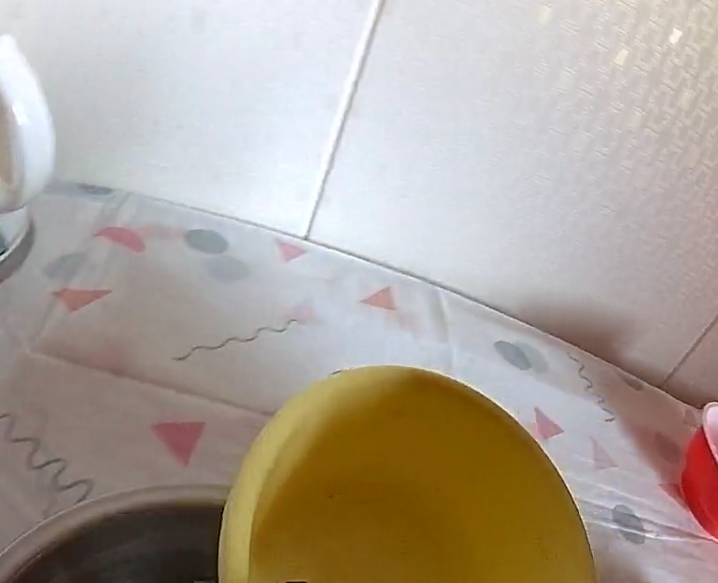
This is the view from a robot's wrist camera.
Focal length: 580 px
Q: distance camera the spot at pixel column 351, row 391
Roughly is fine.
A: approx. 152mm
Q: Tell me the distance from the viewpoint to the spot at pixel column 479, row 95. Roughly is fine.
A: approx. 379mm
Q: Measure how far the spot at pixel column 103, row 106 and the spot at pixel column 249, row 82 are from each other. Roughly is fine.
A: approx. 103mm
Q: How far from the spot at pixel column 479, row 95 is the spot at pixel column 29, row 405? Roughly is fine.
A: approx. 337mm
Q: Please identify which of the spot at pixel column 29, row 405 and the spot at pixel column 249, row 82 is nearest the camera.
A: the spot at pixel column 29, row 405
